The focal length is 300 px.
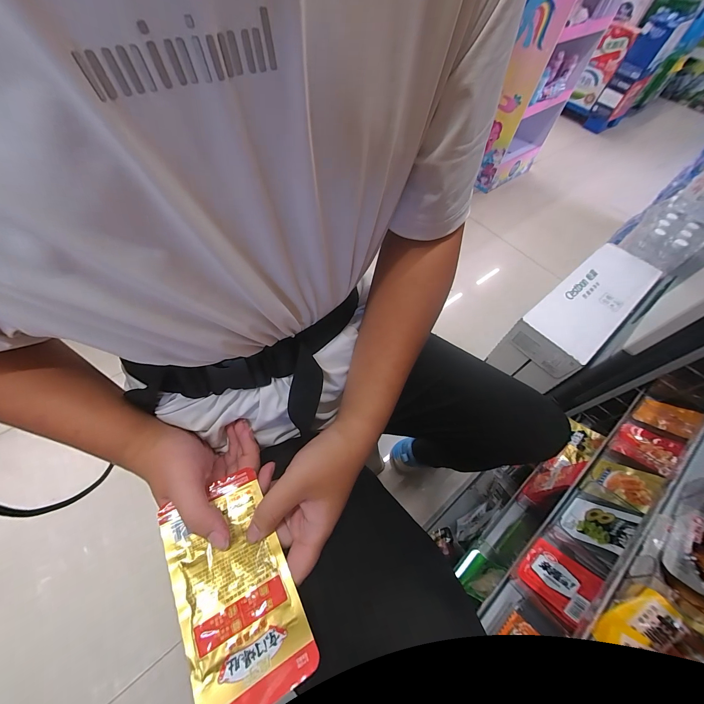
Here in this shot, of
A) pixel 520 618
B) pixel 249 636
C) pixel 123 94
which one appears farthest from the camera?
pixel 520 618

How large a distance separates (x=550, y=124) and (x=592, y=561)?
7.441ft

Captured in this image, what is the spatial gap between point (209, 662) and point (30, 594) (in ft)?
3.04

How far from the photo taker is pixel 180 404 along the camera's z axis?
11.54 inches

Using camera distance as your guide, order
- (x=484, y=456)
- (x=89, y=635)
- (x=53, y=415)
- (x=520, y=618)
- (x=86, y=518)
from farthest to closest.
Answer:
(x=86, y=518) → (x=89, y=635) → (x=484, y=456) → (x=520, y=618) → (x=53, y=415)

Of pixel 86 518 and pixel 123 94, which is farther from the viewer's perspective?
pixel 86 518

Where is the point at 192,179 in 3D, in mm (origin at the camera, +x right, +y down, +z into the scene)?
(-80, -87, 149)

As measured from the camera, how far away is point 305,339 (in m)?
0.29

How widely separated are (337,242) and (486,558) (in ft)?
2.15

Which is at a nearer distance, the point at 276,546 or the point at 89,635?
the point at 276,546

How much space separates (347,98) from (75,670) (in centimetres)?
114.8

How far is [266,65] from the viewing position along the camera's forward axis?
0.432 ft

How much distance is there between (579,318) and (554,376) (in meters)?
0.17

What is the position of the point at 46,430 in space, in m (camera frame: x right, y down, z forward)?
(-0.262, 0.067, 0.254)

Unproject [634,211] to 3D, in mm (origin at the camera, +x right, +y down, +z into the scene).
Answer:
(1807, -896, 1895)

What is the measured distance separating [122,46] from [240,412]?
0.834ft

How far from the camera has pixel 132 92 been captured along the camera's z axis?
11.8cm

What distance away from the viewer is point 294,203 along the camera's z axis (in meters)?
0.19

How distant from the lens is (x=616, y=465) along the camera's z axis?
19.45 inches

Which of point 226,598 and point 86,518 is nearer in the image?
point 226,598

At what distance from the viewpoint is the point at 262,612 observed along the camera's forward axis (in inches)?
8.72

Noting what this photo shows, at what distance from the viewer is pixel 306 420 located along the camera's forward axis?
289mm

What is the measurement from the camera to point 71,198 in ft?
0.41
